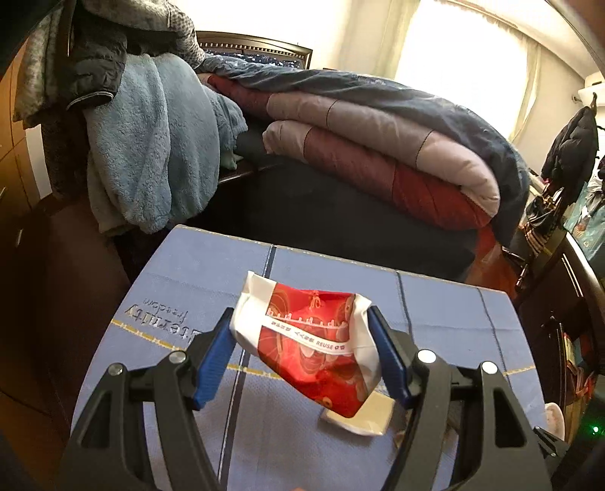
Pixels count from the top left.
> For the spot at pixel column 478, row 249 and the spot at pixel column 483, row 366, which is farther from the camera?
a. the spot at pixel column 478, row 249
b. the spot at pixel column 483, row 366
a
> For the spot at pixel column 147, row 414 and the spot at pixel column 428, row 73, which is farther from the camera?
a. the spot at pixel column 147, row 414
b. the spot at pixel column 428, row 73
b
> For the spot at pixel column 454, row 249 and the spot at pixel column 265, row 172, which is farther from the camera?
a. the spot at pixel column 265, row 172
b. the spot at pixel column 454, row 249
a
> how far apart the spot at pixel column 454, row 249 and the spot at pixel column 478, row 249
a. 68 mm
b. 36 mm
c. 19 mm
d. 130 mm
a
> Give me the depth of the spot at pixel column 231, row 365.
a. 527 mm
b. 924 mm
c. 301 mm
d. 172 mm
d
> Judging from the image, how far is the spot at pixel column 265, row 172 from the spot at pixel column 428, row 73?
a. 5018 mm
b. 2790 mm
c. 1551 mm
b
